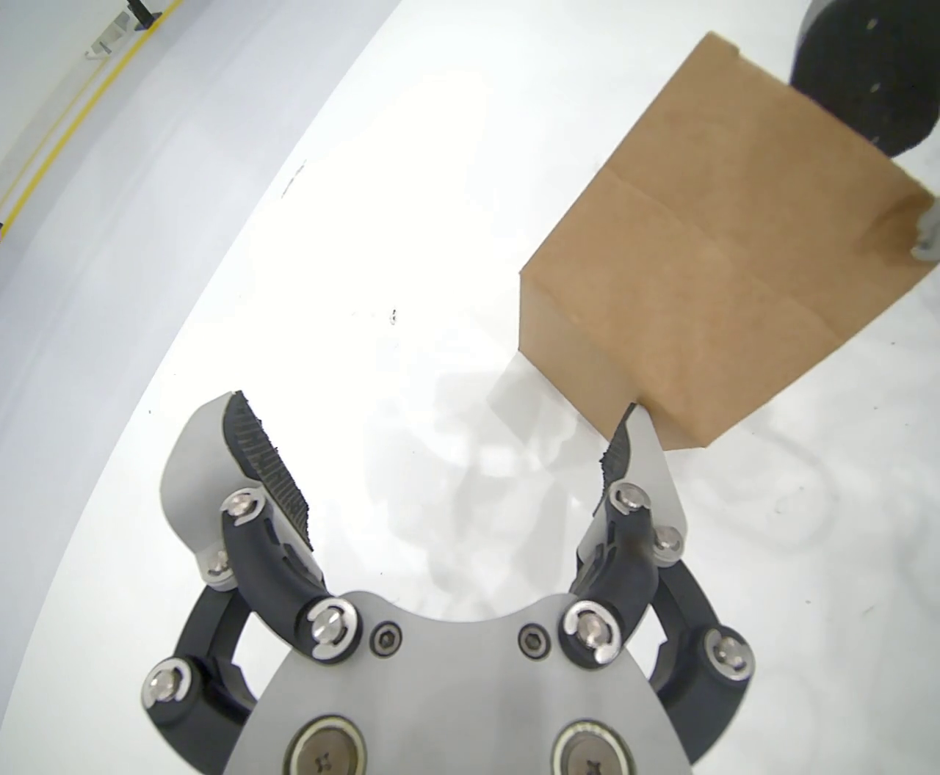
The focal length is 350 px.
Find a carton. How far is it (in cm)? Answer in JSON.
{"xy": [720, 293], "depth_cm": 9.8}
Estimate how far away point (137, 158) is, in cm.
135.6
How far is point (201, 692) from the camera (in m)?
0.059
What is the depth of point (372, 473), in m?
0.199
